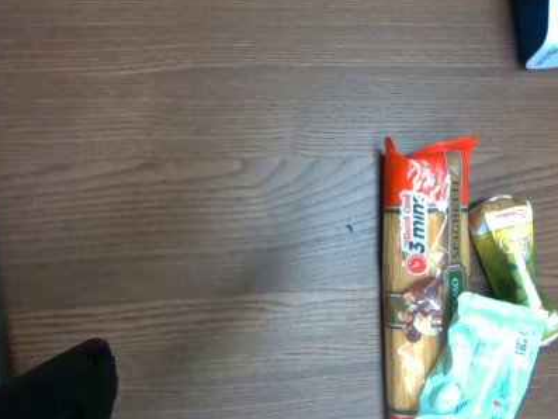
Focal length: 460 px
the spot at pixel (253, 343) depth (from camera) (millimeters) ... 422
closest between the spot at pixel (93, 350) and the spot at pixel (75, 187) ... spot at pixel (93, 350)
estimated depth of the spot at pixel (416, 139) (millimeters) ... 438
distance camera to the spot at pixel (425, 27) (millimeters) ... 446
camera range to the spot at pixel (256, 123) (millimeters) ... 435
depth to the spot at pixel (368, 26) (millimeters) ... 444
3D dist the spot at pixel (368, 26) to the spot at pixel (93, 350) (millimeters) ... 428
